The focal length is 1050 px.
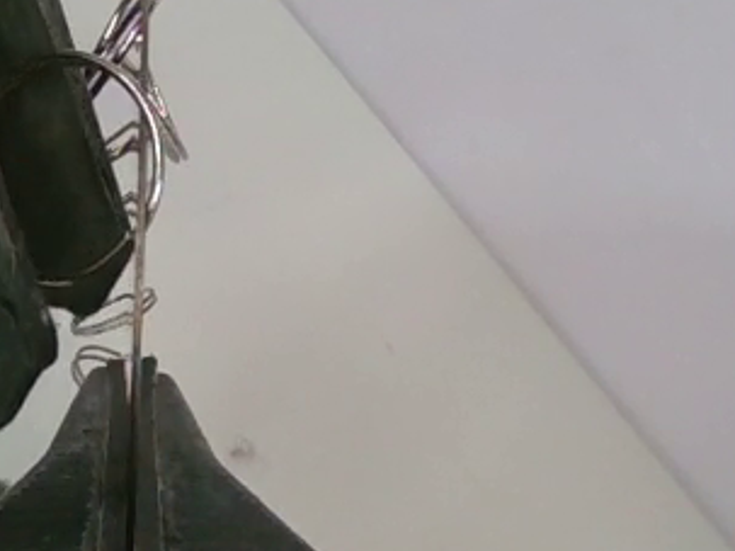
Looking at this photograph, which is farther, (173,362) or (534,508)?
(534,508)

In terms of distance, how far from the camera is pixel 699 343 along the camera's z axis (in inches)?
32.72

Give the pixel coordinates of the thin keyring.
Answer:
[149,207]

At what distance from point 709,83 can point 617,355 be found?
0.219 metres

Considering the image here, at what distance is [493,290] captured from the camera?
2.815 ft

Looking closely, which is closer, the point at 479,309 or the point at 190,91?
the point at 190,91

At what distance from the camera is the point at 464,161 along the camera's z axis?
0.878 m

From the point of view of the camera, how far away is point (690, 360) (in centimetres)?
83.8

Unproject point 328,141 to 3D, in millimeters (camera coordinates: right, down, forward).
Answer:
(-33, -105, 833)

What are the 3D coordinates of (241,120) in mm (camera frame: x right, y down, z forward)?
(-96, -116, 781)

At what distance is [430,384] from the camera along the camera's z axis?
0.748 metres

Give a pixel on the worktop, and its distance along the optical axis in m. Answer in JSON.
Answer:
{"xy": [365, 348], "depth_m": 0.728}

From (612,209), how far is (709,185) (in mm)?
70

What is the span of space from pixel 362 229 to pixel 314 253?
64 millimetres

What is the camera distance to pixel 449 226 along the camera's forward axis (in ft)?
2.852

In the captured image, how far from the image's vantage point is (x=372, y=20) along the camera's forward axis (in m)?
0.876

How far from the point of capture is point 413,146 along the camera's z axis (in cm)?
89.5

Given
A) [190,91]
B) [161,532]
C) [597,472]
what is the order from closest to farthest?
1. [161,532]
2. [190,91]
3. [597,472]

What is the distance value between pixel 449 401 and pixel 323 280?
12.1 cm
